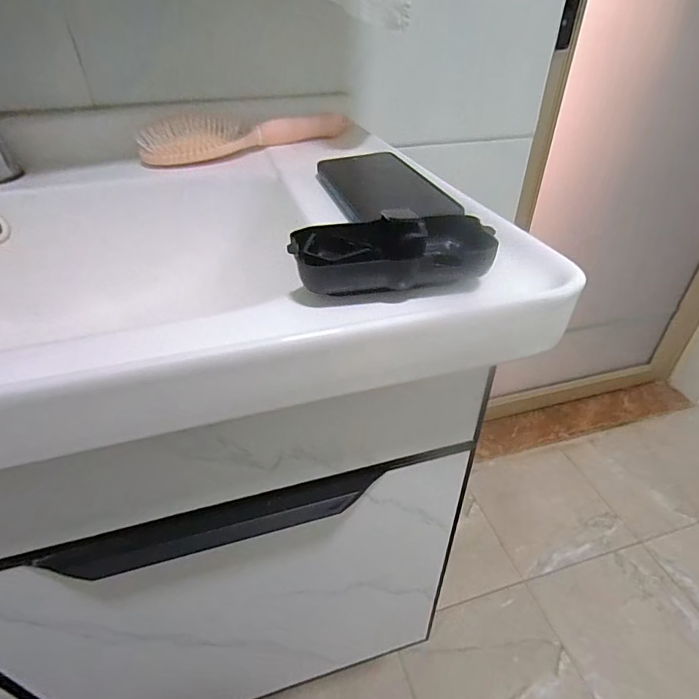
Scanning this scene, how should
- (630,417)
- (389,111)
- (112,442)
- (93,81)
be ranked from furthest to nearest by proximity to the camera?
1. (630,417)
2. (389,111)
3. (93,81)
4. (112,442)

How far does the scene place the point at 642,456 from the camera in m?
1.112

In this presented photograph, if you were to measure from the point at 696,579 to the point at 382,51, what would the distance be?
110.4 centimetres

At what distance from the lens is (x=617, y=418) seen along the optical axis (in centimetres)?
120.7

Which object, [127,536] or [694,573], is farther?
[694,573]

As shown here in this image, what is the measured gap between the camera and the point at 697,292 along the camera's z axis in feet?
3.650

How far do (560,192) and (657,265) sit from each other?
0.976 ft

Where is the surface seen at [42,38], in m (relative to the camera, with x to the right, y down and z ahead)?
(-0.309, -0.314, 0.442)

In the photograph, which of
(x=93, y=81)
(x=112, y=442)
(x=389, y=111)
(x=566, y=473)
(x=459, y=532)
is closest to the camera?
(x=112, y=442)

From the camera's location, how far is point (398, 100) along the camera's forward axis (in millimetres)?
567

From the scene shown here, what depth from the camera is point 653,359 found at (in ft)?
4.053

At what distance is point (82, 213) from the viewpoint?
1.519 feet

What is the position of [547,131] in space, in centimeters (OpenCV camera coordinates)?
(34.3, -37.8, 75.8)

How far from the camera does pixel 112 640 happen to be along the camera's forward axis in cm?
34.4

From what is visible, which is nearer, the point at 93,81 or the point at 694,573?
the point at 93,81

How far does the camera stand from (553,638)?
2.627 feet

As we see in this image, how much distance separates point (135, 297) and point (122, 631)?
0.335m

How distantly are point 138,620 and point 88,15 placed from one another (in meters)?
0.575

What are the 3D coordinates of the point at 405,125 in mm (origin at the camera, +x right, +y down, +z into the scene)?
(75, -299, 586)

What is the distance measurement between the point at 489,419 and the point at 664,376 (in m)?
0.537

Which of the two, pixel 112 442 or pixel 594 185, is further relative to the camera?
pixel 594 185

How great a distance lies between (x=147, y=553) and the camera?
271 millimetres

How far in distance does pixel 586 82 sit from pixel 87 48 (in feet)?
3.268
